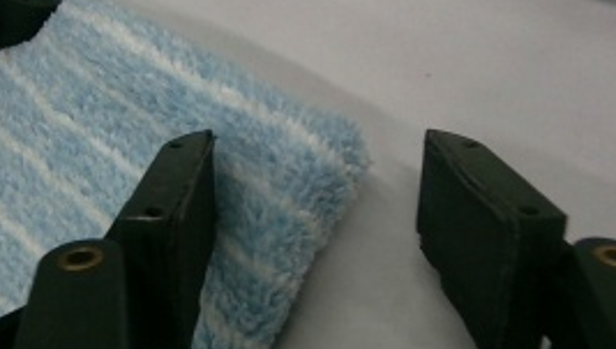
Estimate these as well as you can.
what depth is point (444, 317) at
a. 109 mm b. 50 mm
a
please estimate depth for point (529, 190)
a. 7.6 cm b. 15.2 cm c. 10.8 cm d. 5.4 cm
a
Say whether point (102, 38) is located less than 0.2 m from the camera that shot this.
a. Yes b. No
a
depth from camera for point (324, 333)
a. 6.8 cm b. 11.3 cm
b
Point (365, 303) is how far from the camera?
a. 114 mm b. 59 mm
a
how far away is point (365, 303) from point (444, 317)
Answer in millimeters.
16 mm
